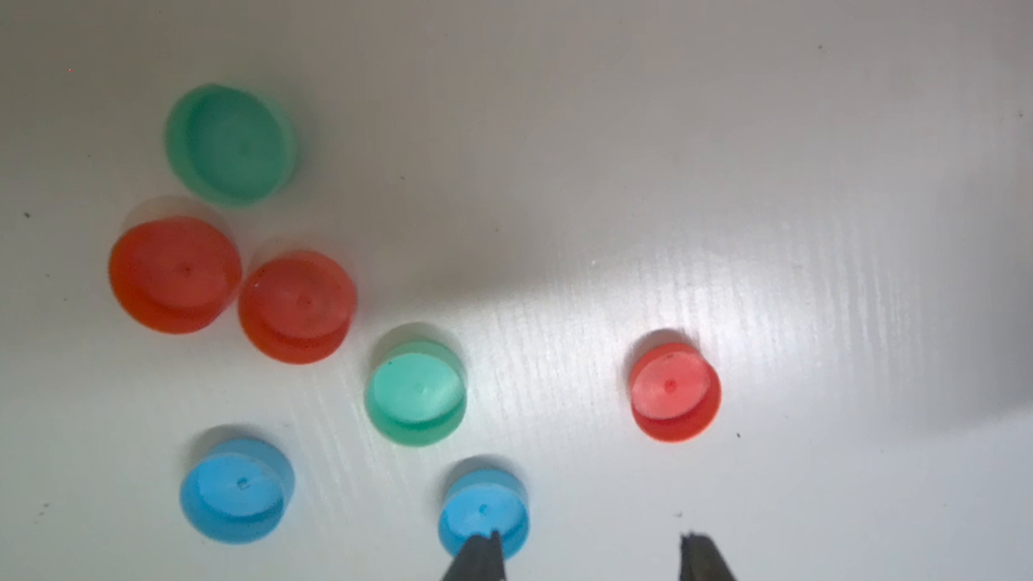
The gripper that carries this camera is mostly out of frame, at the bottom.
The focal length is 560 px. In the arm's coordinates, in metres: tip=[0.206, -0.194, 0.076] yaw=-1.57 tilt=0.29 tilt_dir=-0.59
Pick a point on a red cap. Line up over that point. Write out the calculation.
Red cap: pixel (175, 261)
Where the gripper would land: (552, 384)
Offset right in the picture ≈ -0.092 m
Offset up in the picture ≈ 0.038 m
Picture right, in the arm's axes = (cos(yaw), sin(yaw)) = (cos(-1.57), sin(-1.57)) = (0.001, -1.000)
Picture up, in the arm's axes = (-sin(yaw), cos(yaw)) = (1.000, 0.001)
Move = offset right × picture right + offset up × picture up = -0.092 × (0.001, -1.000) + 0.038 × (1.000, 0.001) = (0.038, 0.092) m
Goal = tip + move = (0.206, -0.194) + (0.038, 0.092) = (0.244, -0.102) m
Distance to move = √(0.038² + 0.092²) = 0.100 m
Lined up to begin with (within 0.02 m)? 0.100 ≥ 0.02, so no
